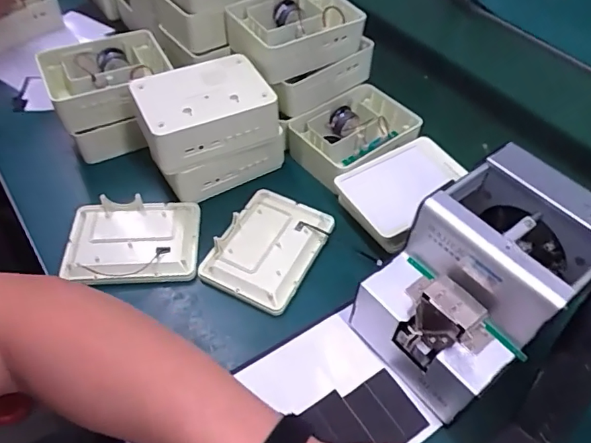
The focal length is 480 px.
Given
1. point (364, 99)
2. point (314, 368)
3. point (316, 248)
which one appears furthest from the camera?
point (364, 99)

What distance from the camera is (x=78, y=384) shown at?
29.6 centimetres

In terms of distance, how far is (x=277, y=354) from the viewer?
0.445 meters

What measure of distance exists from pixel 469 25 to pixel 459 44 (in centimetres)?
4.8

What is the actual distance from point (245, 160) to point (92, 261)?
0.646 feet

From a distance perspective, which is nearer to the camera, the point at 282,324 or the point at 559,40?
the point at 282,324

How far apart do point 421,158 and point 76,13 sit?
25.44 inches

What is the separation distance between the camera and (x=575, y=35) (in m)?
1.101

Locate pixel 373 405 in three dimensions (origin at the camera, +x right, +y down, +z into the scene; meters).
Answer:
(0.069, 0.163, 0.422)

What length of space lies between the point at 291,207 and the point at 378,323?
17.7cm

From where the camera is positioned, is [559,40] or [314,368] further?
[559,40]

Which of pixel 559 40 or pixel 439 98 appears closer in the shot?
pixel 439 98

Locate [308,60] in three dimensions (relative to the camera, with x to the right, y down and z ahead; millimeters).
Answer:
(15, -188, 558)

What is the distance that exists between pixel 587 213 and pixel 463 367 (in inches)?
6.17

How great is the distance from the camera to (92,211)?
0.525m

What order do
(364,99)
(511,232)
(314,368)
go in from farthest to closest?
1. (364,99)
2. (314,368)
3. (511,232)

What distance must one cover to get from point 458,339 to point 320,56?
359 mm

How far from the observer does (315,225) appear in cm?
52.6

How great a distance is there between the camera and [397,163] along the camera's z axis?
1.829 ft

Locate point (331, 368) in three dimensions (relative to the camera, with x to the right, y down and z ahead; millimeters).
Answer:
(33, 136, 441)

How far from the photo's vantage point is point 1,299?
0.302 meters

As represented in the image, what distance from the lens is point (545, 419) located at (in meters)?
0.330

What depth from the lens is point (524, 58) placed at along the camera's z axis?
1.018 meters
